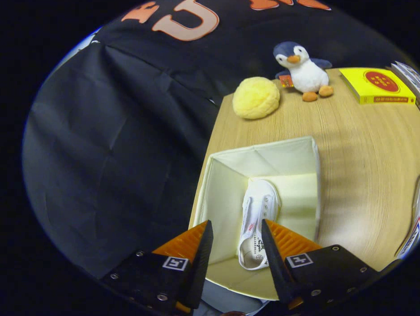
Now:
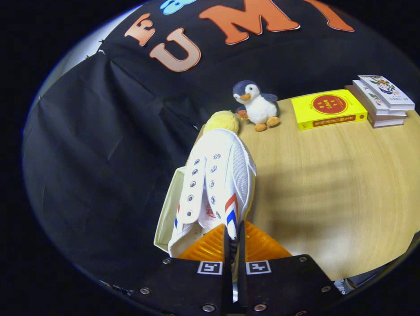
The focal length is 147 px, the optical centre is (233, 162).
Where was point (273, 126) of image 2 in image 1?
[325, 97]
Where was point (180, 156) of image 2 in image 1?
[196, 135]
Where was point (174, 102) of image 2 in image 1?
[185, 75]
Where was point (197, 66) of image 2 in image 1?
[214, 32]
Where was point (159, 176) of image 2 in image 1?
[173, 161]
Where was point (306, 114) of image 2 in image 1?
[363, 87]
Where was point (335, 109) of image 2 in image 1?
[390, 87]
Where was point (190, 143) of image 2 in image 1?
[207, 120]
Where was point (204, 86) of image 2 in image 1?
[223, 53]
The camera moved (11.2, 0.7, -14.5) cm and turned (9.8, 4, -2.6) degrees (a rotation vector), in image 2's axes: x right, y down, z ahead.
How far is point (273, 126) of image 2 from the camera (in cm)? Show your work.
In image 1: (325, 97)
Lens distortion: too large to triangulate
Depth ≈ 54.3 cm
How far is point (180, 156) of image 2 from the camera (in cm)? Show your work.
In image 1: (196, 135)
Lens distortion: too large to triangulate
Depth ≈ 119.4 cm
